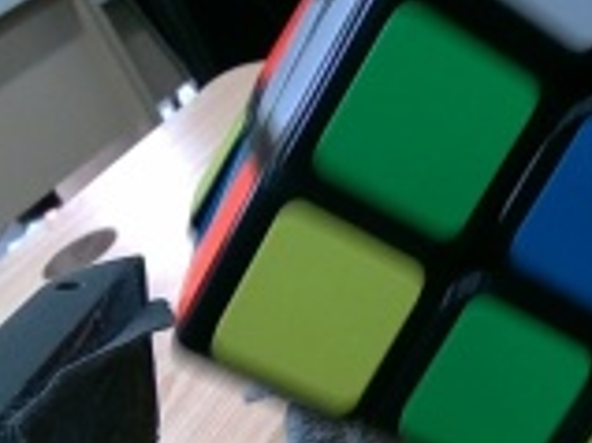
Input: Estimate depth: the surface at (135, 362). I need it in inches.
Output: Around 3 inches.
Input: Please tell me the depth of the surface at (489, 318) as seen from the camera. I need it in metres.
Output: I'd say 0.09 metres.
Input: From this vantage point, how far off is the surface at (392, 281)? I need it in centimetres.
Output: It's about 9 centimetres away.
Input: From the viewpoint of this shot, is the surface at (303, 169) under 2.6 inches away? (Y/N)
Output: N.
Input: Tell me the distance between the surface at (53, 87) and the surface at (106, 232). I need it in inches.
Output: My estimate is 56 inches.
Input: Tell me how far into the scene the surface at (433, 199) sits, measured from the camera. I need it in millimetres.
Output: Close to 84 millimetres.
